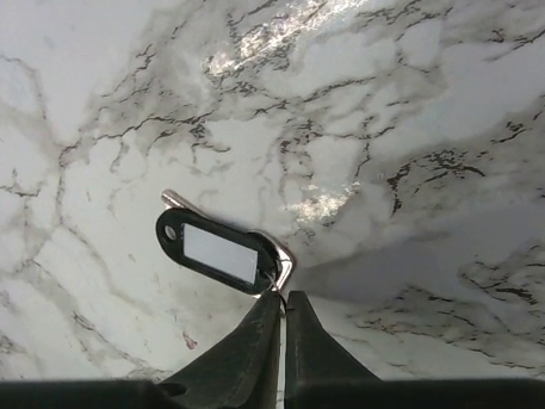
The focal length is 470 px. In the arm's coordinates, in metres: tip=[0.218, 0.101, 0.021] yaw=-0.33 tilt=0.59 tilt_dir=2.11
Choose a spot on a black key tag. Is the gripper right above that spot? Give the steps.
Black key tag: pixel (249, 261)
Where the gripper would land: (296, 286)
Offset right in the image ≈ -0.016 m
Offset up in the image ≈ 0.007 m
Image right, in the arm's axes = (cos(yaw), sin(yaw)) = (cos(-0.33), sin(-0.33)) = (0.946, -0.324)
Image up, in the arm's axes = (-sin(yaw), cos(yaw)) = (0.324, 0.946)
Move = offset right · image right + offset up · image up = -0.016 · (0.946, -0.324) + 0.007 · (0.324, 0.946) = (-0.013, 0.012) m
New position = tip + move = (0.218, 0.101) + (-0.013, 0.012) = (0.205, 0.113) m
Distance to move = √((-0.013)² + 0.012²) = 0.018 m
Lined up (within 0.02 m)? 0.018 < 0.02, so yes
